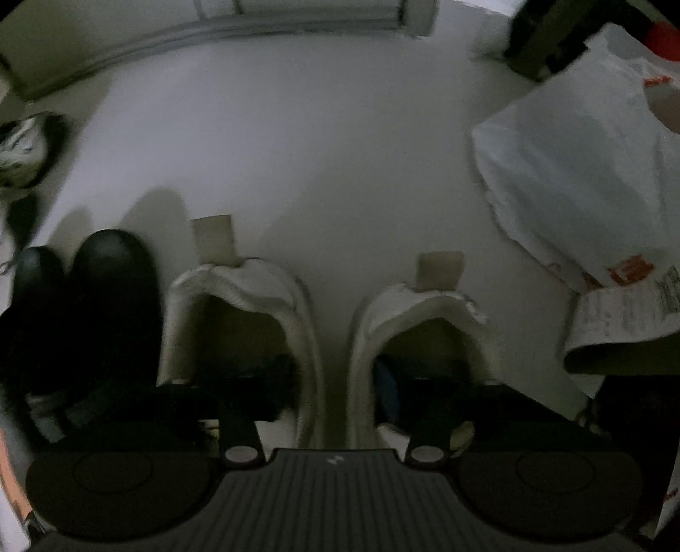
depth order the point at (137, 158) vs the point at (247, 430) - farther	point at (137, 158)
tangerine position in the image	not in this picture
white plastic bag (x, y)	(587, 178)
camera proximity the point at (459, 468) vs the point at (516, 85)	point at (459, 468)
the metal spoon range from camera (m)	not visible
